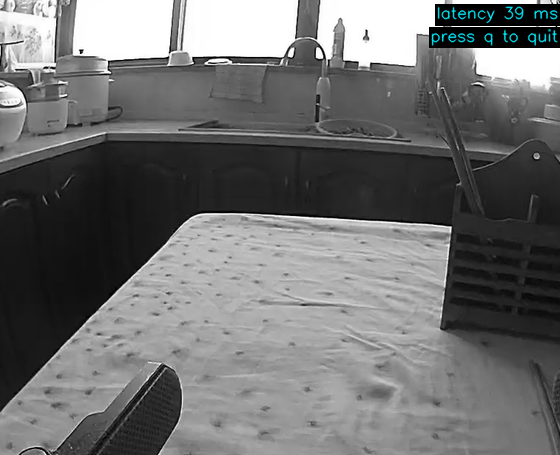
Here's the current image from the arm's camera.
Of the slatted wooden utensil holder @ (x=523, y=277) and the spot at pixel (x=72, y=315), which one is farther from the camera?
Probably the spot at pixel (x=72, y=315).
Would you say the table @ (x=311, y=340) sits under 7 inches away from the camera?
No
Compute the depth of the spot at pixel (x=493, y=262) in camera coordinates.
Roughly 14.8 inches from the viewpoint.
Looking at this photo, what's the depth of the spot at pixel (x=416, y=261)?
Roughly 22.6 inches from the viewpoint.
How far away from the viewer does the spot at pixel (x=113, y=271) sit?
Approximately 67.2 inches.
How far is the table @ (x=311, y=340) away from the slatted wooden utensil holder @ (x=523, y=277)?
Around 7.8 inches, point to point.
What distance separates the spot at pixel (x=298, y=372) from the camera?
The spot at pixel (x=298, y=372) sits about 13.6 inches away.
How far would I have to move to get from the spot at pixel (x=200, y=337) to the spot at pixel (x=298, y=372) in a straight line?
It's about 3.8 inches.
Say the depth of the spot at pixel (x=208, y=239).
It's roughly 25.2 inches from the lens.
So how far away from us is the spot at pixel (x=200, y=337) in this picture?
The depth is 15.4 inches.
